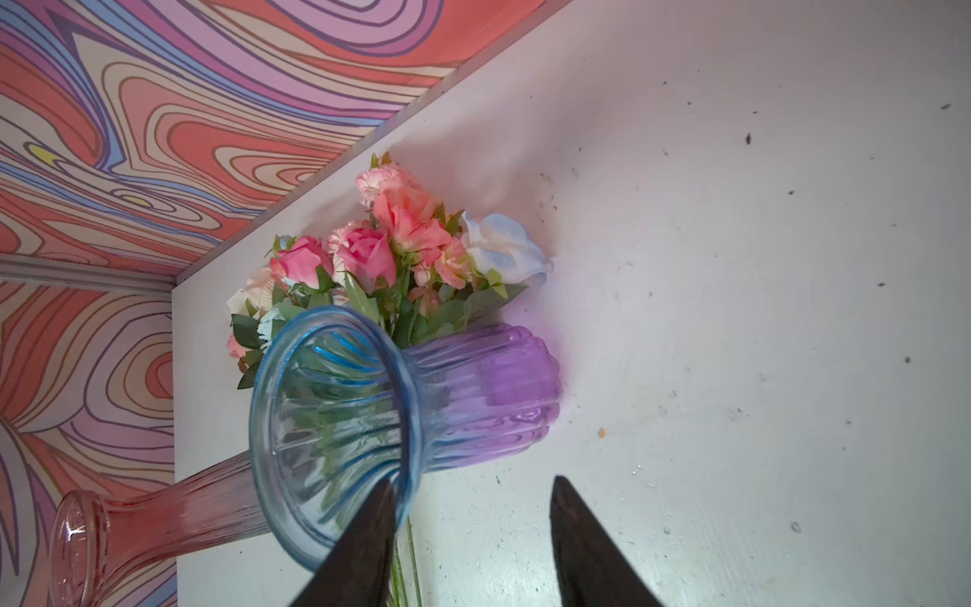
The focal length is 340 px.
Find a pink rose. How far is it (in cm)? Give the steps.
Location: (365, 254)
Edge pixels: (345, 267), (391, 251)
Size in pixels = sqrt((391 - 345)^2 + (267 - 251)^2) = 49 px
Physical size ≈ 4.2 cm
Depth = focal length * physical size / size in pixels = 340 * 4.2 / 49 = 29.1 cm
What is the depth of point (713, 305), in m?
0.257
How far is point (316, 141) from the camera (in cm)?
49.2
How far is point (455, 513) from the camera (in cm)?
34.8
